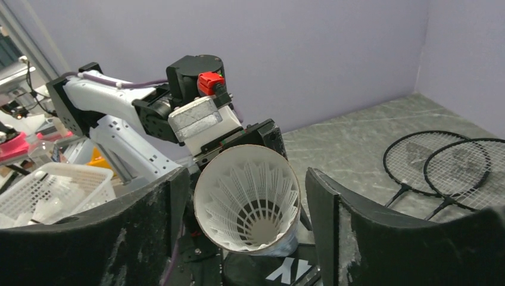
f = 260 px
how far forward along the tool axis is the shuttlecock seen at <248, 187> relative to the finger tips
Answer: The shuttlecock seen at <248, 187> is 1.1cm ahead.
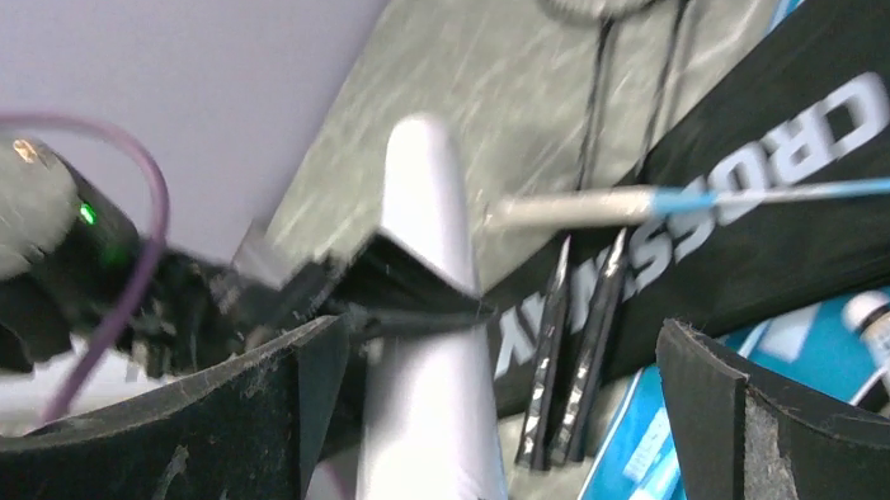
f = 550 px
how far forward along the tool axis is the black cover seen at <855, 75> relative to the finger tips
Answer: The black cover seen at <855, 75> is 27.1cm ahead.
